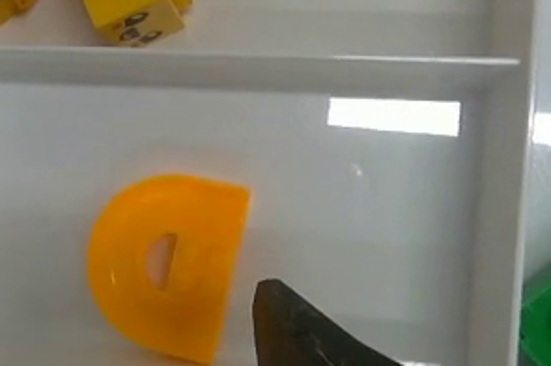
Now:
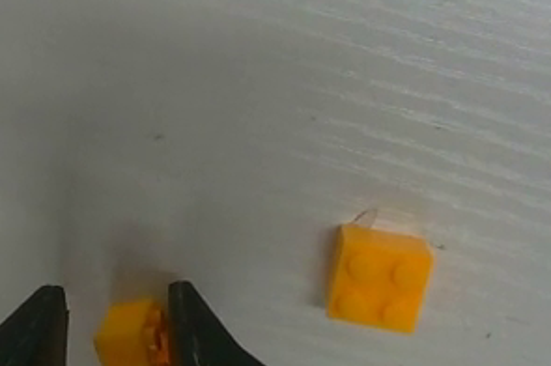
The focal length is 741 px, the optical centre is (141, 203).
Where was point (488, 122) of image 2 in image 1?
out of view
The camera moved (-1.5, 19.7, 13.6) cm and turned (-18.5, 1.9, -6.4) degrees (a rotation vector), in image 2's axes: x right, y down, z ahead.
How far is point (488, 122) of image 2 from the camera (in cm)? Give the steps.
Match in image 1: out of view, so can't triangulate
Depth ≈ 13.2 cm
